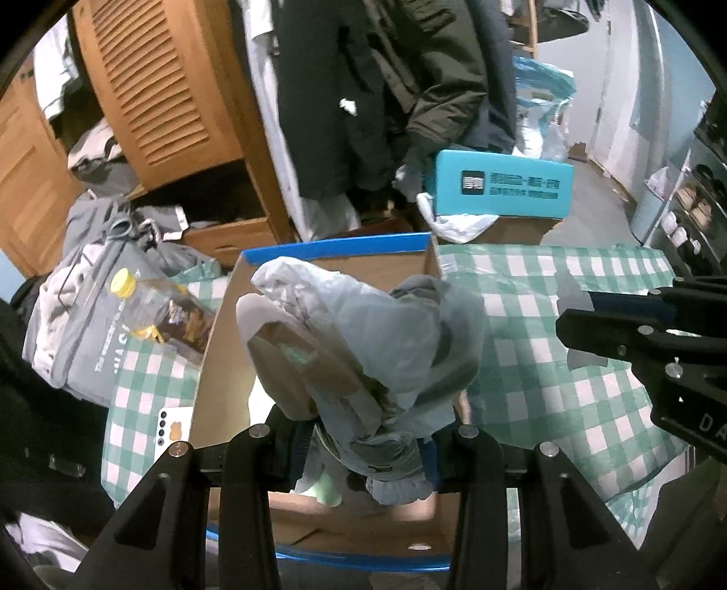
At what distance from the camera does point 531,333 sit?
32.4cm

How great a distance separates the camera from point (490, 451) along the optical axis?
0.065 metres

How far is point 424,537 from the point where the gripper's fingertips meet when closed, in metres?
0.210

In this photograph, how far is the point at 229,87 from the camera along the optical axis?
44.3 centimetres

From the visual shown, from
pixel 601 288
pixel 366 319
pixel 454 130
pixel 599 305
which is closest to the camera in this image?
pixel 366 319

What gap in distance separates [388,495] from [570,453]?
10.43 inches

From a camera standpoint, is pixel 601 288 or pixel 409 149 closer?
pixel 601 288

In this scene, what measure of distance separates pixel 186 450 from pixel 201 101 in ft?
2.318

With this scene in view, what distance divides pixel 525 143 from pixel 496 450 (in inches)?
25.31

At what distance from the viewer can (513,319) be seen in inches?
13.21

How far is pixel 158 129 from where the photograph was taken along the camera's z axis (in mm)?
464

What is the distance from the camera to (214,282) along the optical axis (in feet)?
1.404

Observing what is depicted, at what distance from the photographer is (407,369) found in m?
0.067

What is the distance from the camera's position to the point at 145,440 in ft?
0.956

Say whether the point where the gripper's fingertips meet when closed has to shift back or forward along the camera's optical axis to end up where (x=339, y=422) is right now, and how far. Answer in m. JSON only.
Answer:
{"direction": "back", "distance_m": 0.048}

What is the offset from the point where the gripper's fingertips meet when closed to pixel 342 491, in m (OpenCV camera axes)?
(-0.020, 0.157, 0.111)

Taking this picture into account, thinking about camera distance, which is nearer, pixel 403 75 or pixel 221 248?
pixel 403 75

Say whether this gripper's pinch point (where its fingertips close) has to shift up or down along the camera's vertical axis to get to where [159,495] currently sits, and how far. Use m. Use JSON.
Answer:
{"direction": "down", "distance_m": 0.017}

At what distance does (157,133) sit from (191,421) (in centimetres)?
73.0

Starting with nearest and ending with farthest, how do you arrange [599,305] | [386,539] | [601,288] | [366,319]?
[366,319]
[599,305]
[386,539]
[601,288]

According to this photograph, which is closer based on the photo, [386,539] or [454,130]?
[386,539]

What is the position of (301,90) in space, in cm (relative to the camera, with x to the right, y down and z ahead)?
(-11.5, -41.1, 40.3)

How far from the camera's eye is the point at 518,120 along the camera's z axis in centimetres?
42.9

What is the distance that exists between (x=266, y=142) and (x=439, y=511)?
0.854m

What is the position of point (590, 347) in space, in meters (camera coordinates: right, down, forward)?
(0.102, 0.018, 0.092)

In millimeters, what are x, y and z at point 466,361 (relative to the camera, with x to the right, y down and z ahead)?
(29, 15, 73)

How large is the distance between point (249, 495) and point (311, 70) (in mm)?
586
